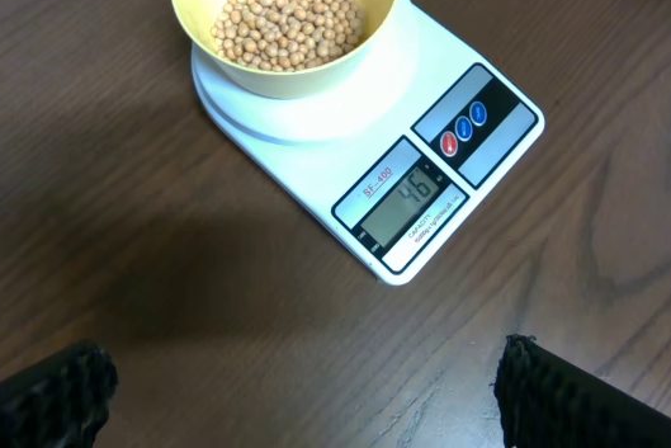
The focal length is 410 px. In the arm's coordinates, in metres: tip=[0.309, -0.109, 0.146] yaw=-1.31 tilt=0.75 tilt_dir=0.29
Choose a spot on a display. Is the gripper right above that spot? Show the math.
Display: at (414, 193)
Going straight down, the gripper lands at: (313, 354)
Gap right in the image ≈ 0.059 m
Gap up in the image ≈ 0.092 m
Image right, in the arm's axes = (cos(yaw), sin(yaw)) = (cos(-1.31), sin(-1.31)) = (0.258, -0.966)
Image up, in the arm's axes = (-sin(yaw), cos(yaw)) = (0.966, 0.258)
Move = gap right × image right + gap up × image up = 0.059 × (0.258, -0.966) + 0.092 × (0.966, 0.258) = (0.104, -0.033) m
Target = tip + move = (0.309, -0.109) + (0.104, -0.033) = (0.413, -0.142) m
Distance to move = √(0.104² + (-0.033)²) = 0.109 m
Lined up (within 0.02 m)? 0.109 ≥ 0.02, so no
